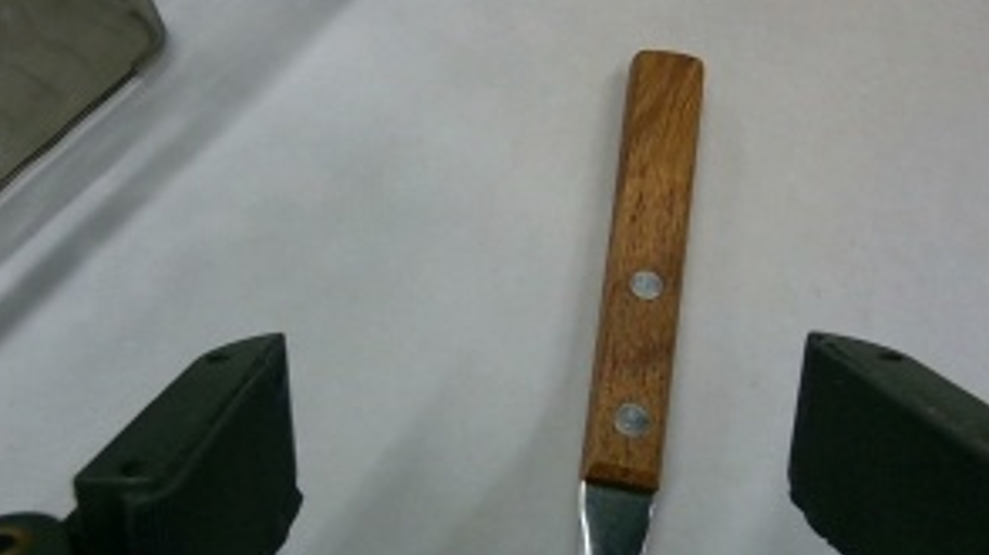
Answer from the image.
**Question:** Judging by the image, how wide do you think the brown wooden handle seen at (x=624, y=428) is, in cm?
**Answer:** Around 1.4 cm, I'd say.

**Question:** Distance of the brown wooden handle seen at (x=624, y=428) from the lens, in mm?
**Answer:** 124 mm.

